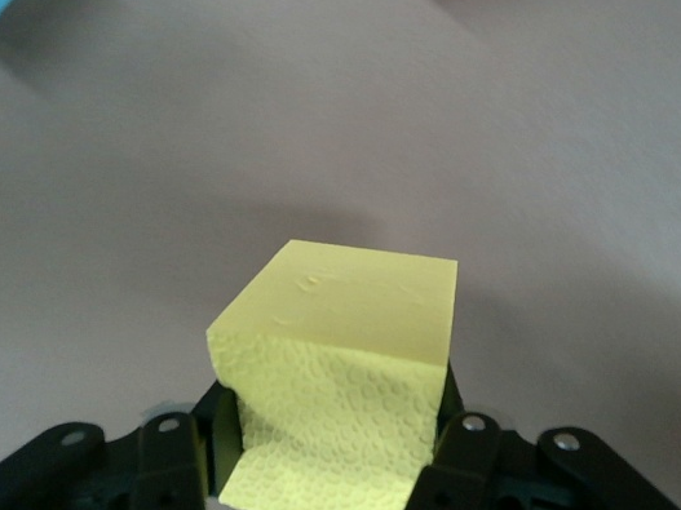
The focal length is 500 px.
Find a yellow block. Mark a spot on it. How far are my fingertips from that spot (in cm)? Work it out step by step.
Where the fingertips would meet: at (339, 397), depth ~ 16.4 cm
Yellow block: at (331, 350), depth ~ 11.8 cm
Forward = object depth - fingertip depth = 11.8 - 16.4 = -4.6 cm
Right of the fingertips ~ 0.1 cm
Down from the fingertips ~ -2.9 cm
Total distance = sqrt(forward**2 + right**2 + down**2) = sqrt((-4.6)**2 + 0.1**2 + (-2.9)**2) = 5.4 cm
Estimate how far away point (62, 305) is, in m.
0.249
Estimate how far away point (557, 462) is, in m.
0.101
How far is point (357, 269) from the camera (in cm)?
15.7
